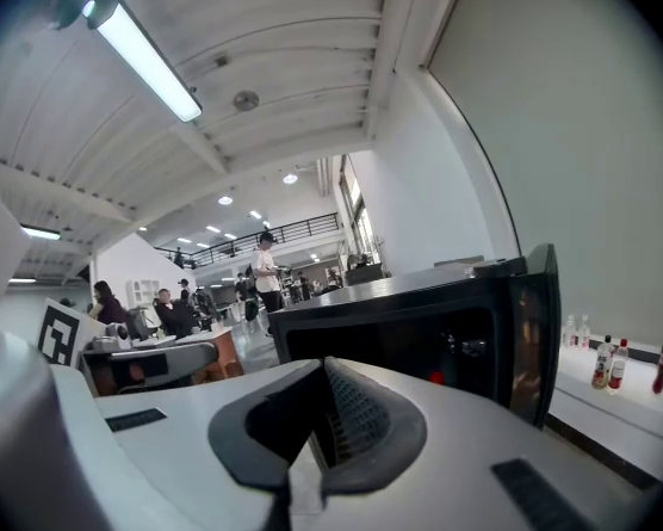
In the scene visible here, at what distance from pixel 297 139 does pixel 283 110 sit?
585mm

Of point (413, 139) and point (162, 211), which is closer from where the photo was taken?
point (413, 139)

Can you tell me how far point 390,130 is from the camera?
2.04 metres

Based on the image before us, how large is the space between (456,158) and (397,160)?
1050mm

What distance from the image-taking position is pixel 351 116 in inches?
91.43

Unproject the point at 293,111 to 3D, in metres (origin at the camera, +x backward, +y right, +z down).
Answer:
(-1.990, -0.482, -2.076)

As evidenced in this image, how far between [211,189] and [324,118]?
2064 mm

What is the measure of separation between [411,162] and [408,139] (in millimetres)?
278

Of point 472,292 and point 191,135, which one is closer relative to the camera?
point 472,292

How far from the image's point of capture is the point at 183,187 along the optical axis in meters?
2.32

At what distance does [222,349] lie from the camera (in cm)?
198.5

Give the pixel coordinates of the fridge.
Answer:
(403, 332)

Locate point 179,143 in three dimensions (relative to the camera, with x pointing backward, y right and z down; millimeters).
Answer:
(-1667, -1963, -1616)

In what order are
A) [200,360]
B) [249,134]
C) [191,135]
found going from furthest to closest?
1. [249,134]
2. [191,135]
3. [200,360]

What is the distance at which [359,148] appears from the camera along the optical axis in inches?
107.48

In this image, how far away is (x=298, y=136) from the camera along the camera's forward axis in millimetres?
2465

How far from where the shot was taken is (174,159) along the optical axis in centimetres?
185.9

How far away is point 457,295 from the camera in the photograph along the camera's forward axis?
0.18 m
